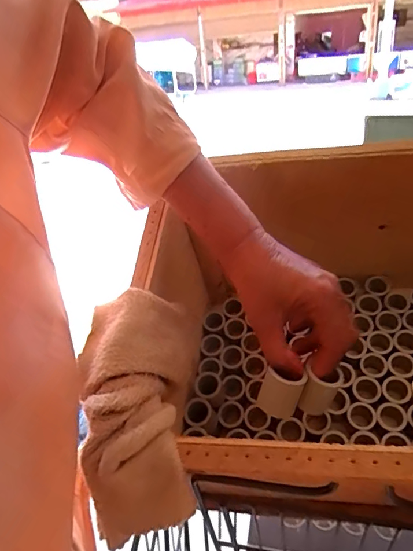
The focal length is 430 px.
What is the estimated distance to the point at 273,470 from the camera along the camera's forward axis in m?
0.28

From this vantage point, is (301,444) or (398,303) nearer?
(301,444)

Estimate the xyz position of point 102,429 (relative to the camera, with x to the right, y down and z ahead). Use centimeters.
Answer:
(-7.3, 10.7, 30.2)

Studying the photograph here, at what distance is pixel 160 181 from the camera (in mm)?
346

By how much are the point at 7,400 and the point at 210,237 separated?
184 mm

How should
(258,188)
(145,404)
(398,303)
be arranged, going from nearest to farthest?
(145,404), (258,188), (398,303)

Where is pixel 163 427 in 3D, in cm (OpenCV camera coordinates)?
(-3.0, 10.7, 30.2)

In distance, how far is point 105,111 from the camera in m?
0.34

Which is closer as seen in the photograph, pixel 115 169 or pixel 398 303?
pixel 115 169

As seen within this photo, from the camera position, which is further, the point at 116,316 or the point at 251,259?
the point at 116,316

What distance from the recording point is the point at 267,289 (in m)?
0.32

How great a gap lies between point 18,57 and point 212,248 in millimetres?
184

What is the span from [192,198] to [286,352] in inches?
5.56

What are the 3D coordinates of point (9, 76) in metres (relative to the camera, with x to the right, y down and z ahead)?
(-0.117, -0.118, 0.255)

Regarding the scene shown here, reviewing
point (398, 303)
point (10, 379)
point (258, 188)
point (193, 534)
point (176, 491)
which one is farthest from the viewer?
point (193, 534)

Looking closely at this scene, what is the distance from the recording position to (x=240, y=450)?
0.28 metres

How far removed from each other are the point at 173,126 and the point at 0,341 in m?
0.21

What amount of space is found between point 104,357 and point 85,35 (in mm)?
237

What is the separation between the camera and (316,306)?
1.043 ft

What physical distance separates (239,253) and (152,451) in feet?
0.50

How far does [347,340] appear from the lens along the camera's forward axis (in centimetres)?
33.7

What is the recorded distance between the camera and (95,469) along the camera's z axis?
0.953 feet

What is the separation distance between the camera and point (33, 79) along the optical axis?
271 millimetres
